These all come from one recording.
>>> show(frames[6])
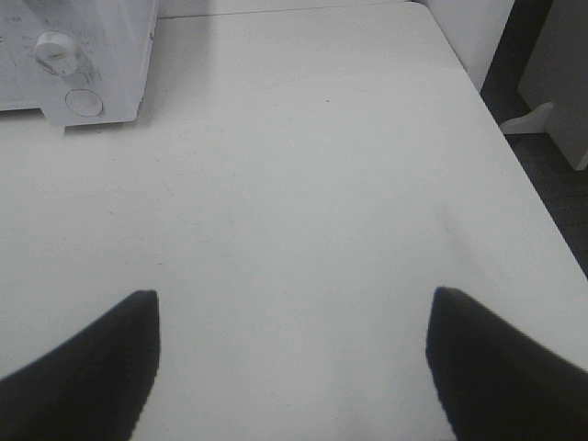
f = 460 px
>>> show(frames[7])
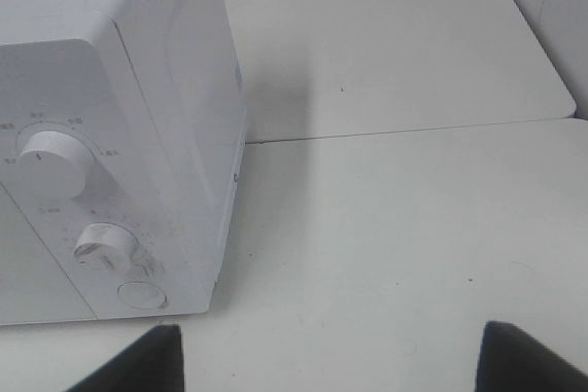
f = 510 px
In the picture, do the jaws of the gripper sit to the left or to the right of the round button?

right

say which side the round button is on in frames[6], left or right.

left

